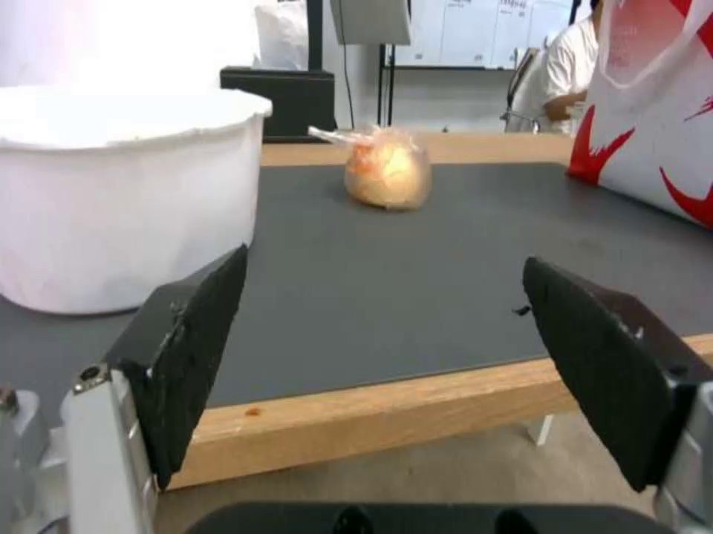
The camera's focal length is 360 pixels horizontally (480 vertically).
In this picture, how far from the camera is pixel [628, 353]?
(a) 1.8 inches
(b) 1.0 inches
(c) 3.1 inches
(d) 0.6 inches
c
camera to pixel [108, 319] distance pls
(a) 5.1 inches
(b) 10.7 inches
b
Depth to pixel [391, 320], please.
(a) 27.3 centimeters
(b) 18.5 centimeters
a
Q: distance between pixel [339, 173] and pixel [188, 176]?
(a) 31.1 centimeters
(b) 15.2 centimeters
a
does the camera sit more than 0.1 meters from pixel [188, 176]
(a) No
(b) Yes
b
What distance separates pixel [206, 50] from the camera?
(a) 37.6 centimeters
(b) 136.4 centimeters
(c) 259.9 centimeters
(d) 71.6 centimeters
d
